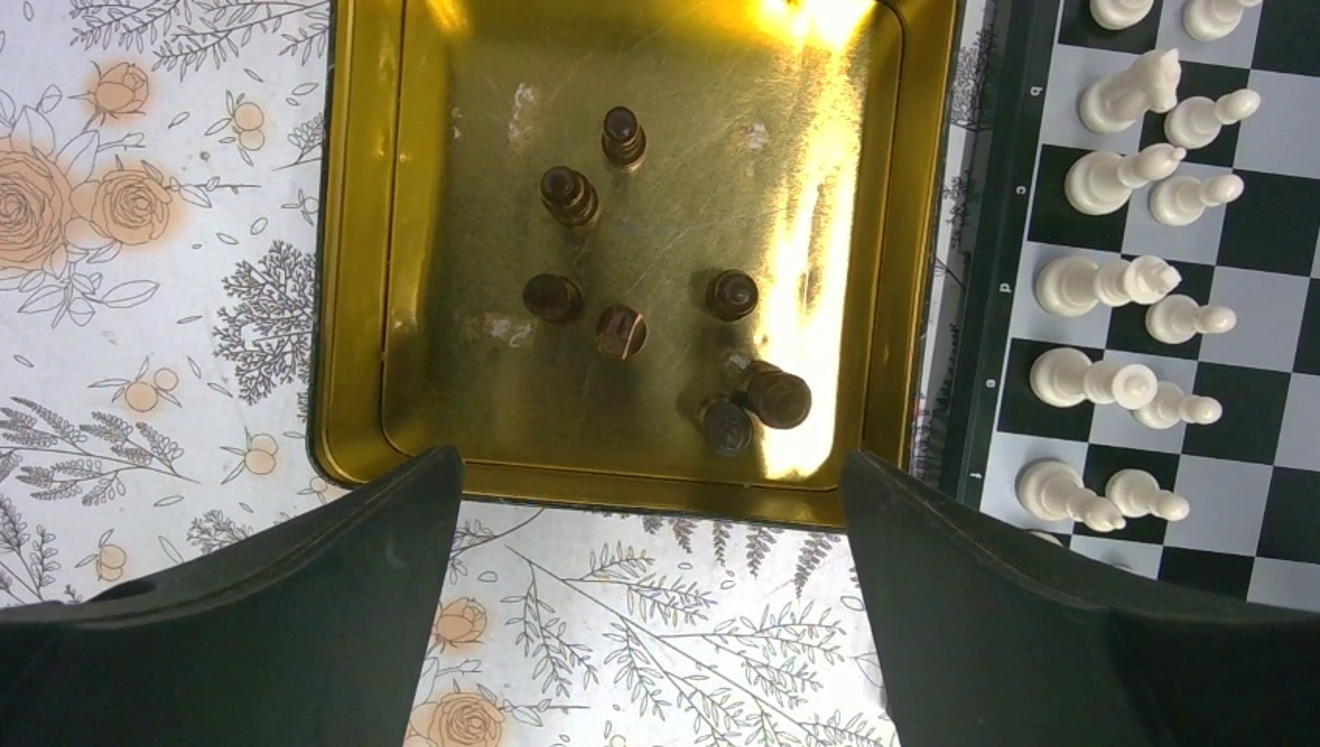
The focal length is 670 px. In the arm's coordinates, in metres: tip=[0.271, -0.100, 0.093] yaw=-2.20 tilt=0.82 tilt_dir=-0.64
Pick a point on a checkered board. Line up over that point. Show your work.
Checkered board: at (1239, 462)
Spot straight below the gripper: (653, 421)
Offset right in the image ≈ 0.196 m
Offset up in the image ≈ -0.011 m
Image right, in the arm's axes = (cos(yaw), sin(yaw)) = (cos(-2.20), sin(-2.20)) = (-0.589, -0.808)
Image up, in the arm's axes = (-sin(yaw), cos(yaw)) = (0.808, -0.589)
Move = offset right × image right + offset up × image up = 0.196 × (-0.589, -0.808) + (-0.011) × (0.808, -0.589) = (-0.124, -0.152) m
Goal = tip + move = (0.271, -0.100) + (-0.124, -0.152) = (0.147, -0.252) m
Length of the move = √((-0.124)² + (-0.152)²) = 0.196 m
Lined up before moving (within 0.02 m)? 0.196 ≥ 0.02, so no
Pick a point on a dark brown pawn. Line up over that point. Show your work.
Dark brown pawn: at (570, 201)
Spot straight below the gripper: (653, 421)
Offset right in the image ≈ -0.024 m
Offset up in the image ≈ 0.069 m
Image right, in the arm's axes = (cos(yaw), sin(yaw)) = (cos(-2.20), sin(-2.20)) = (-0.589, -0.808)
Image up, in the arm's axes = (-sin(yaw), cos(yaw)) = (0.808, -0.589)
Move = offset right × image right + offset up × image up = -0.024 × (-0.589, -0.808) + 0.069 × (0.808, -0.589) = (0.070, -0.021) m
Goal = tip + move = (0.271, -0.100) + (0.070, -0.021) = (0.341, -0.121) m
Length of the move = √(0.070² + (-0.021)²) = 0.073 m
Lined up before moving (within 0.02 m)? 0.073 ≥ 0.02, so no
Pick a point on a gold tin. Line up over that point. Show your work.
Gold tin: at (782, 92)
Spot straight below the gripper: (653, 421)
Offset right in the image ≈ 0.043 m
Offset up in the image ≈ 0.113 m
Image right, in the arm's axes = (cos(yaw), sin(yaw)) = (cos(-2.20), sin(-2.20)) = (-0.589, -0.808)
Image up, in the arm's axes = (-sin(yaw), cos(yaw)) = (0.808, -0.589)
Move = offset right × image right + offset up × image up = 0.043 × (-0.589, -0.808) + 0.113 × (0.808, -0.589) = (0.066, -0.101) m
Goal = tip + move = (0.271, -0.100) + (0.066, -0.101) = (0.337, -0.201) m
Length of the move = √(0.066² + (-0.101)²) = 0.121 m
Lined up before moving (within 0.02 m)? 0.121 ≥ 0.02, so no
